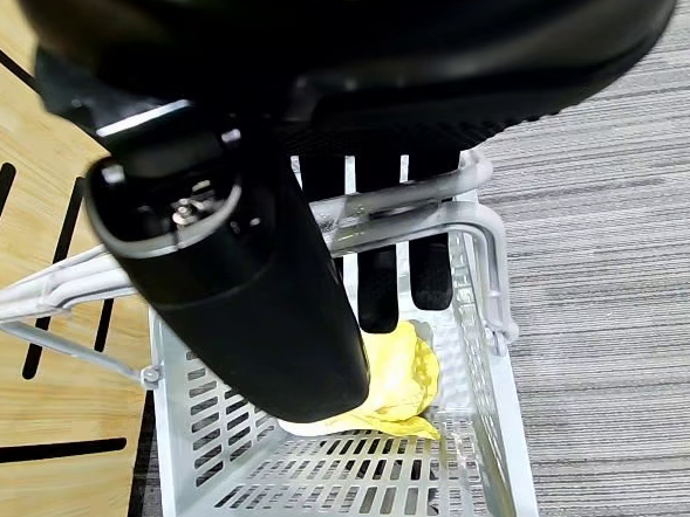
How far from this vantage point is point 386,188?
0.09m

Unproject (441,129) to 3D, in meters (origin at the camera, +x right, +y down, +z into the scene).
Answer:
(0.017, -0.022, 0.061)

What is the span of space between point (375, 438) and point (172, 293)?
367 millimetres

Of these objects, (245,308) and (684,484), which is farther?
(684,484)

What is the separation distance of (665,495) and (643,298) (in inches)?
11.02

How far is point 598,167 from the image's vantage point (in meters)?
0.66

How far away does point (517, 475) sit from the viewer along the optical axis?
19.7cm

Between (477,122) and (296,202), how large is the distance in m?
0.03

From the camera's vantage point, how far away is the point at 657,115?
2.193 feet

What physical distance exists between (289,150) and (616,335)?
26.17 inches

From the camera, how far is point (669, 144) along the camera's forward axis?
643mm

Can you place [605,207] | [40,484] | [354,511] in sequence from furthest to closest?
1. [605,207]
2. [40,484]
3. [354,511]

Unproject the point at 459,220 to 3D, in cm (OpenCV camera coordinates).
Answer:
(3.4, -1.1, 10.3)

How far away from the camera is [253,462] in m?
0.34

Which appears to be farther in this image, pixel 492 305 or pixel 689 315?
pixel 689 315

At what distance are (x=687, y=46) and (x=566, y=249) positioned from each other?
21.41 inches

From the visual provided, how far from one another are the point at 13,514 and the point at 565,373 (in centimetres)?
72.0

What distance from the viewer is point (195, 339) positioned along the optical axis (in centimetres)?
6.2

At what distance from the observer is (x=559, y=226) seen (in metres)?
0.63

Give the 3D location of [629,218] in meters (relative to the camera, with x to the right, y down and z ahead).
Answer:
(0.498, -0.071, 0.609)

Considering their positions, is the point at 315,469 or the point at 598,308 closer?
the point at 315,469

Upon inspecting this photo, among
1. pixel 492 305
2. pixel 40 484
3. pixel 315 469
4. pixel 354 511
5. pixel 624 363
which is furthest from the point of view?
pixel 624 363

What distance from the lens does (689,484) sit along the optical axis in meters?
0.46
